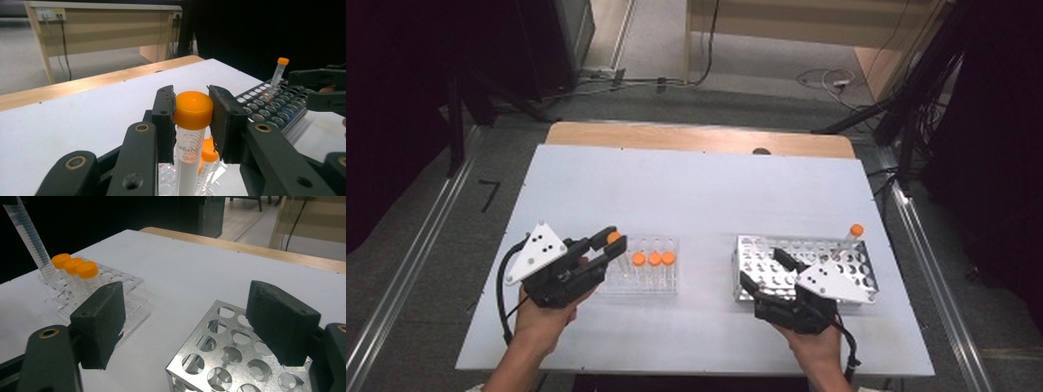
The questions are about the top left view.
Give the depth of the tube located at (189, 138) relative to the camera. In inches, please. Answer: About 3.8 in.
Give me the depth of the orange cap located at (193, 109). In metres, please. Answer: Roughly 0.086 m from the viewpoint.
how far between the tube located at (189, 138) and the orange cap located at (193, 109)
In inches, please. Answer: That's roughly 0.8 in.
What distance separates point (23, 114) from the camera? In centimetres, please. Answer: Depth: 34.2 cm.
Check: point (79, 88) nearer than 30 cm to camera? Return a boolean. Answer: false
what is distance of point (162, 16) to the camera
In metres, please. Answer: Approximately 1.781 m.
